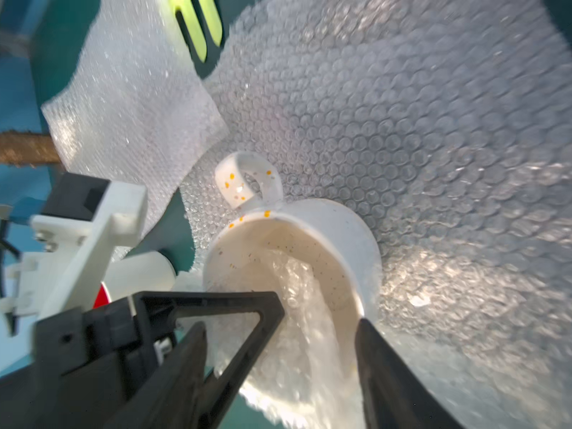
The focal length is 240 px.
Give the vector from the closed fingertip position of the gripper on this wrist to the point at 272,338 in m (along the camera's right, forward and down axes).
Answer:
(-0.005, 0.056, 0.024)

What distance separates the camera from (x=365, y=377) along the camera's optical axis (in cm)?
8.9

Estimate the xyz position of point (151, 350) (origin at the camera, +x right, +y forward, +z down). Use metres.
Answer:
(-0.053, 0.093, 0.050)

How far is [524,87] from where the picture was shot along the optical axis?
0.134 metres

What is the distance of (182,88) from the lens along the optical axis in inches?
10.21

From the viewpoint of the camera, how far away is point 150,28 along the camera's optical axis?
0.900 feet

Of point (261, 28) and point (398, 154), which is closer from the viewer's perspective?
point (398, 154)

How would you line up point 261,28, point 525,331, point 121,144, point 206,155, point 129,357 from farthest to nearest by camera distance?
1. point 121,144
2. point 206,155
3. point 261,28
4. point 525,331
5. point 129,357

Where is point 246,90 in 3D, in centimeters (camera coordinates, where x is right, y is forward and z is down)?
(-3.8, 22.3, -10.9)

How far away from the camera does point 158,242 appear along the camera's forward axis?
0.316 metres

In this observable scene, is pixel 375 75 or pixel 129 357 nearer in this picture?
pixel 129 357

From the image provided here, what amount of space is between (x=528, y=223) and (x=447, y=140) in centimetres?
6.0

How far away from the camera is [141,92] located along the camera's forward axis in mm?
301

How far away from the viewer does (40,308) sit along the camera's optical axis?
107 millimetres

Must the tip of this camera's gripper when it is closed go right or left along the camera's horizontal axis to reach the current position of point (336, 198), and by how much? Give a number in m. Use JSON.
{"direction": "right", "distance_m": 0.044}

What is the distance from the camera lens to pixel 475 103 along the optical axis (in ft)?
0.473

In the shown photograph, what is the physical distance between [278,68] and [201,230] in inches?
6.87

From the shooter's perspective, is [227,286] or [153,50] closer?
[227,286]

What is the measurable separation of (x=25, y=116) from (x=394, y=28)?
0.862m

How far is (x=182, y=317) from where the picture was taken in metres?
0.119

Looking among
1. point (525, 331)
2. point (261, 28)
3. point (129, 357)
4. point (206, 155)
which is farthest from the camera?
point (206, 155)

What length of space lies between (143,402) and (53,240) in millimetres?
107

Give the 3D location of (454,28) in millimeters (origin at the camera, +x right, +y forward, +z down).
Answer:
(100, 145, -103)

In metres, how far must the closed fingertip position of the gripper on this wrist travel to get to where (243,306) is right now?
0.047

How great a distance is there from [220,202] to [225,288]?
0.121 meters

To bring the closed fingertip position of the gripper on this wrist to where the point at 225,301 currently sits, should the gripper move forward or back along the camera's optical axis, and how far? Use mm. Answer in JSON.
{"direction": "forward", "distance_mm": 35}

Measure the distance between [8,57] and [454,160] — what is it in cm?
95.1
